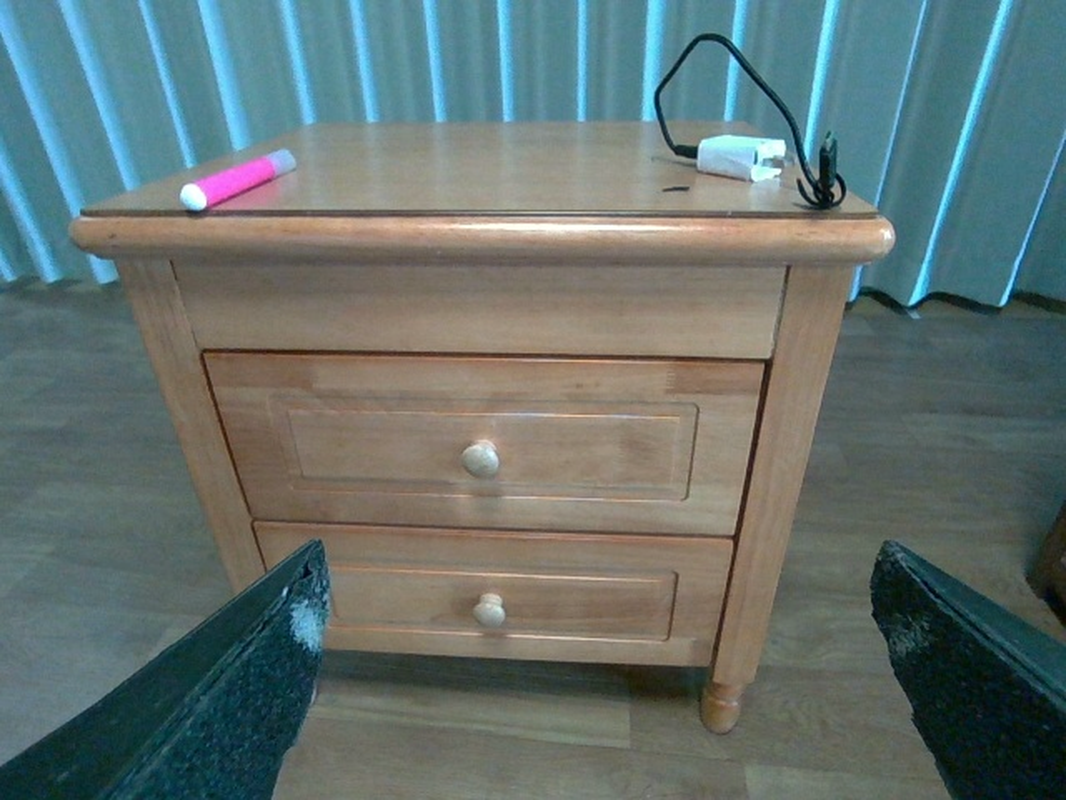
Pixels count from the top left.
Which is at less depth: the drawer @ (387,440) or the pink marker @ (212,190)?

The pink marker

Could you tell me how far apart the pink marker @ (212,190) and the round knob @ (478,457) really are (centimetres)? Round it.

24cm

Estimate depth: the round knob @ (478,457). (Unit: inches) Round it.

18in

